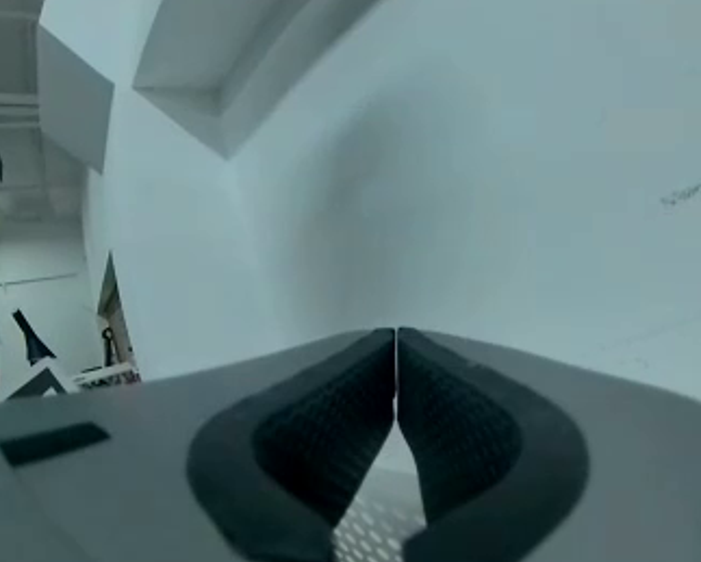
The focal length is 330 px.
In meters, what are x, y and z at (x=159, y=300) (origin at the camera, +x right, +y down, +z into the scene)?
(-0.274, 0.039, 0.469)

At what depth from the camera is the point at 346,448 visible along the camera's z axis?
3.91 inches

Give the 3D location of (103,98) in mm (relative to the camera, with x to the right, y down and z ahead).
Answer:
(-462, -288, 473)

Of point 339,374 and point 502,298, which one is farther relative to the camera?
point 502,298

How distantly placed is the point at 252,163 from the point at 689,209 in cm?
52.9

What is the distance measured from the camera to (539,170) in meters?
0.206

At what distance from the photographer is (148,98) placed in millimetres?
470

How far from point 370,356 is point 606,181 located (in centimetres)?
19.8

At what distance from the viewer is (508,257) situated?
24.7 centimetres

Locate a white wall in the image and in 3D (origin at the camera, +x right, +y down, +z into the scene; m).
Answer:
(680, 59), at (0.204, -0.121, 0.110)

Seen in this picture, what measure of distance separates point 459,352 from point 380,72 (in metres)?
0.284

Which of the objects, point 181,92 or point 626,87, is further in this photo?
point 181,92

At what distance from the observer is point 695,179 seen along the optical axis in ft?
0.439

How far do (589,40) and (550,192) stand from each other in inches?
4.50

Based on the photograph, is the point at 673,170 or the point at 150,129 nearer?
the point at 673,170

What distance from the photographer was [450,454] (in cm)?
9.1

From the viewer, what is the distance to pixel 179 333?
0.480 metres

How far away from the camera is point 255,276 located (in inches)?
22.22
